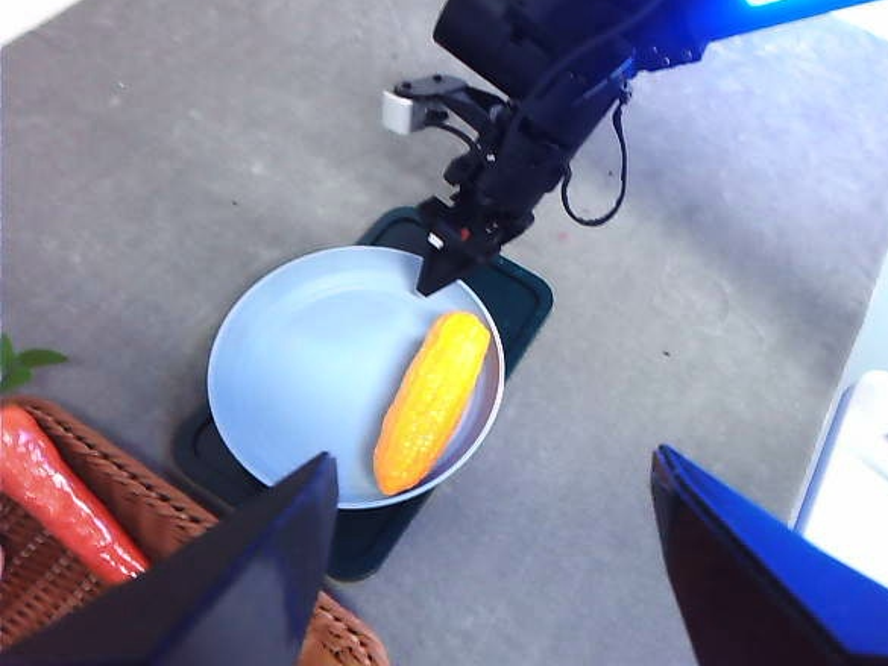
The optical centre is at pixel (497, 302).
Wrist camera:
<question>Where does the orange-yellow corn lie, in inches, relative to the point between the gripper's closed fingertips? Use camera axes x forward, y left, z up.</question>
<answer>(13.5, 1.7, -1.5)</answer>
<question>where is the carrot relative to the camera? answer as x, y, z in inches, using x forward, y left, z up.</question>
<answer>(15.4, 9.7, -4.4)</answer>
